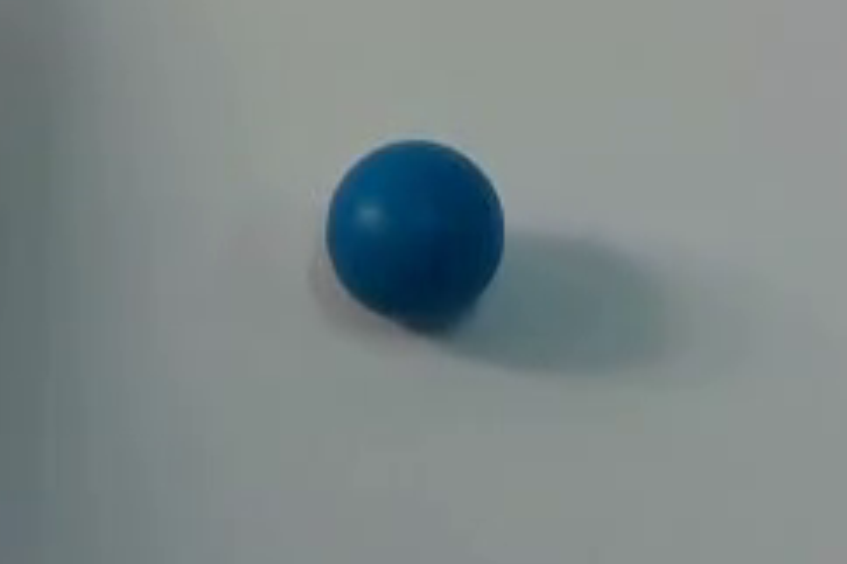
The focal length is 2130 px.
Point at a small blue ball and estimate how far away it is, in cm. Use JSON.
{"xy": [414, 225], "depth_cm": 49.8}
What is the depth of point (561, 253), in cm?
54.4
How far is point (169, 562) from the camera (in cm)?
47.8
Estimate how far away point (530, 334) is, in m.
0.527
